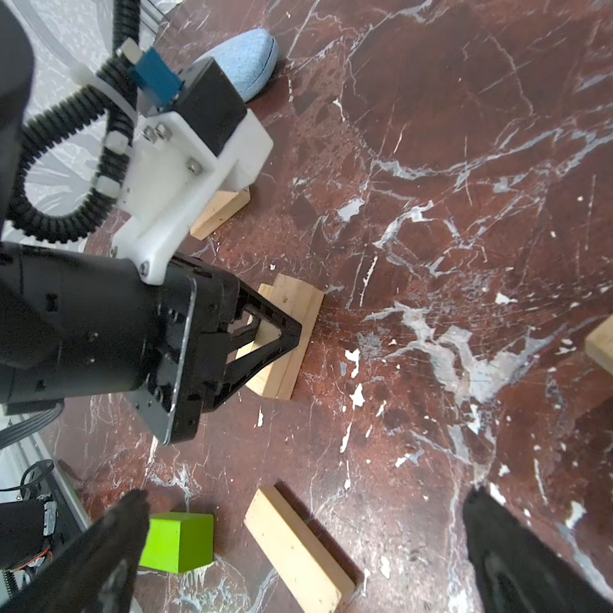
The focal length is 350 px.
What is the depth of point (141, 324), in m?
0.14
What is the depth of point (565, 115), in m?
0.18
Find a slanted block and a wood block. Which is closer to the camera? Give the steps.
Slanted block: at (177, 552), depth ≈ 23.7 cm
Wood block: at (316, 580), depth ≈ 18.7 cm
Depths: 18.7 < 23.7
Closer to the camera: wood block
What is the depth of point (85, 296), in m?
0.13
